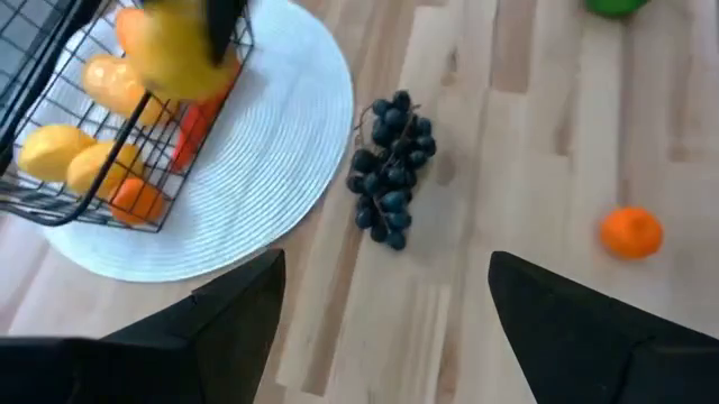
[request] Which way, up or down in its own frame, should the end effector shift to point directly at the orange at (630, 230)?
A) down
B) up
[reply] A)
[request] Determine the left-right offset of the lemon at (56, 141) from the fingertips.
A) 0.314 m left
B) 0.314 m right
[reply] A)
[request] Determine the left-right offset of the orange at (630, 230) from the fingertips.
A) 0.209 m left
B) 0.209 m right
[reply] B)
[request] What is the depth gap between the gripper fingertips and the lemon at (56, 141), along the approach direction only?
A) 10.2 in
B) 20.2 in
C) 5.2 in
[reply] A)
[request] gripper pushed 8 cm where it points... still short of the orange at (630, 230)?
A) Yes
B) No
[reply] A)
